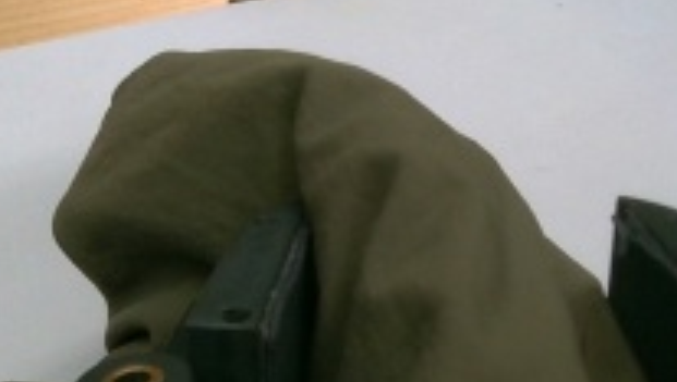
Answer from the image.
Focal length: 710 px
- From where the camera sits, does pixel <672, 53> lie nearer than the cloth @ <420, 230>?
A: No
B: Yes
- A
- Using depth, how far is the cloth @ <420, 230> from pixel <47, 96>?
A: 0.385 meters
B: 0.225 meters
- B
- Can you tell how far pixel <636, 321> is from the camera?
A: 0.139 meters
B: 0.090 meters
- B
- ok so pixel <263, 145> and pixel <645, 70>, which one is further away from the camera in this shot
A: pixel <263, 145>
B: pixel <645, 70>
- B
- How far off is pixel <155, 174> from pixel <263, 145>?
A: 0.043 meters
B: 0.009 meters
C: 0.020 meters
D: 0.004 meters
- C
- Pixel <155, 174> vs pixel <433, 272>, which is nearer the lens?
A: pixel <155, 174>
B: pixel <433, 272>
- B
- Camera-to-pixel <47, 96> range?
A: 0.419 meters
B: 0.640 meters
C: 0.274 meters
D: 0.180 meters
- C
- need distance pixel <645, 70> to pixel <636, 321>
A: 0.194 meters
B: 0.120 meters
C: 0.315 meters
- C
